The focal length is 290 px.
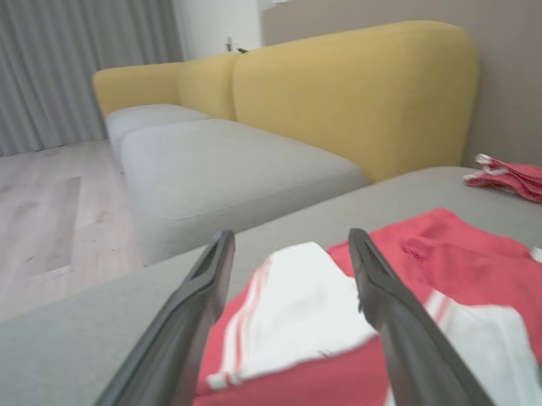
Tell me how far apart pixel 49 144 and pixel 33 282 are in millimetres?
2627

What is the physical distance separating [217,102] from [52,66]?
2.18 m

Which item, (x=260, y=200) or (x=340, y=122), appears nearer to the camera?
(x=260, y=200)

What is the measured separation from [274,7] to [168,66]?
4.456 feet

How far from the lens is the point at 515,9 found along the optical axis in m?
0.66

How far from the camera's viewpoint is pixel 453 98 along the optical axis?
714mm

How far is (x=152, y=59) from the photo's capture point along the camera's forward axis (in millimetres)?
3208

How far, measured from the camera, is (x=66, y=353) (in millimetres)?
243

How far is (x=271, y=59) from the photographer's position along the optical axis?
1175mm

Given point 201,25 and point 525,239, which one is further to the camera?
point 201,25

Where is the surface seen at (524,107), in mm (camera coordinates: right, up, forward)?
(649, 248, 686)

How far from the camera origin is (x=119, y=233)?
4.038 ft

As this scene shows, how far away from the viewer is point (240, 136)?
1056mm

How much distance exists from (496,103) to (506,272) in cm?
72.3

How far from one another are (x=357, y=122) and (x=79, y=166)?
7.289ft

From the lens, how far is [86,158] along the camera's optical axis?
2469 mm

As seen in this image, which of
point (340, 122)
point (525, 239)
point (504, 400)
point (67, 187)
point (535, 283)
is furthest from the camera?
point (67, 187)

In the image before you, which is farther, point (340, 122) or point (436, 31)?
point (340, 122)

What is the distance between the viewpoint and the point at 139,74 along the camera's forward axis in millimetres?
2502

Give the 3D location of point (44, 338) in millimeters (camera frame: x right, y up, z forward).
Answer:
(-209, -125, 263)

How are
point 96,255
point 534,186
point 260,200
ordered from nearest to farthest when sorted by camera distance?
point 534,186 < point 260,200 < point 96,255

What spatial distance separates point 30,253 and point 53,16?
2703mm

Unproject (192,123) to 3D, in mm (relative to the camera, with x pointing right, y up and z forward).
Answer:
(-355, 363, 1352)
